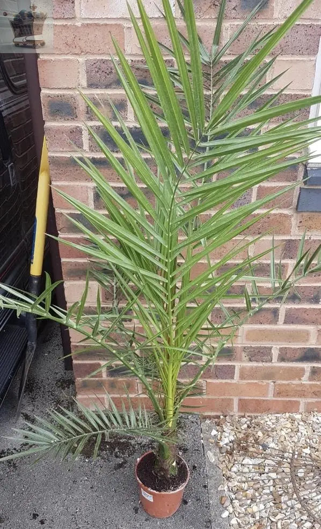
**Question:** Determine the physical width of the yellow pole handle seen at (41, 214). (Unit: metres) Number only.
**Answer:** 0.038

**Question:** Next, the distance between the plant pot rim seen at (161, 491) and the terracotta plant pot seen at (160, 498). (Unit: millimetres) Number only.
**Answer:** 30

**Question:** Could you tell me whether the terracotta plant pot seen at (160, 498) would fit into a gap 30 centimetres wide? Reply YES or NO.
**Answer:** YES

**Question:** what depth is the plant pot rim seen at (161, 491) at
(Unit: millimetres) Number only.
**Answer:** 1618

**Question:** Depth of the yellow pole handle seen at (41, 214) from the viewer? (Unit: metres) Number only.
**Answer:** 1.845

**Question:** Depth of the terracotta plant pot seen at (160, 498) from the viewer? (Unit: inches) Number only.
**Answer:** 64.3

